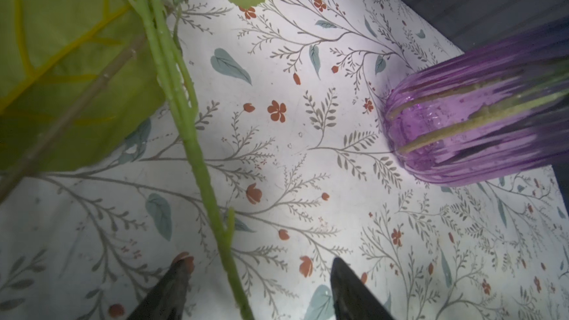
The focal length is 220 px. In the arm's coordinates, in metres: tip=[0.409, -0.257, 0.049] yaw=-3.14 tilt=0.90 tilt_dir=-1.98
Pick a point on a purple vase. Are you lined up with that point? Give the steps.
Purple vase: pixel (477, 117)
Where the gripper would land if lowered straight down: (231, 263)
Error right in the image: about 0.162 m
Error up in the image: about 0.087 m
Image right, in the arm's axes = (cos(yaw), sin(yaw)) = (cos(-3.14), sin(-3.14)) = (-1.000, -0.002)
Image up, in the arm's axes = (-sin(yaw), cos(yaw)) = (0.002, -1.000)
Move = error right * image right + error up * image up = 0.162 * (-1.000, -0.002) + 0.087 * (0.002, -1.000) = (-0.162, -0.087) m
Goal = tip + move = (0.409, -0.257) + (-0.162, -0.087) = (0.247, -0.344) m
Distance to move = sqrt((-0.162)^2 + (-0.087)^2) = 0.184 m
Lined up (within 0.02 m)? 0.184 >= 0.02, so no
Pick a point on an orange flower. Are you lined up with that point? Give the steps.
Orange flower: pixel (276, 109)
Where the gripper would land if lowered straight down: (231, 263)
Error right in the image: about 0.032 m
Error up in the image: about 0.095 m
Image right, in the arm's axes = (cos(yaw), sin(yaw)) = (cos(-3.14), sin(-3.14)) = (-1.000, -0.002)
Image up, in the arm's axes = (-sin(yaw), cos(yaw)) = (0.002, -1.000)
Move = error right * image right + error up * image up = 0.032 * (-1.000, -0.002) + 0.095 * (0.002, -1.000) = (-0.032, -0.095) m
Goal = tip + move = (0.409, -0.257) + (-0.032, -0.095) = (0.377, -0.352) m
Distance to move = sqrt((-0.032)^2 + (-0.095)^2) = 0.100 m
Lined up (within 0.02 m)? 0.100 >= 0.02, so no
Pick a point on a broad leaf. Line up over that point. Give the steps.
Broad leaf: pixel (41, 21)
Where the gripper would land if lowered straight down: (231, 263)
Error right in the image: about -0.094 m
Error up in the image: about 0.092 m
Image right, in the arm's axes = (cos(yaw), sin(yaw)) = (cos(-3.14), sin(-3.14)) = (-1.000, -0.002)
Image up, in the arm's axes = (-sin(yaw), cos(yaw)) = (0.002, -1.000)
Move = error right * image right + error up * image up = -0.094 * (-1.000, -0.002) + 0.092 * (0.002, -1.000) = (0.094, -0.092) m
Goal = tip + move = (0.409, -0.257) + (0.094, -0.092) = (0.503, -0.349) m
Distance to move = sqrt(0.094^2 + (-0.092)^2) = 0.132 m
Lined up before the move (within 0.02 m)? 0.132 >= 0.02, so no
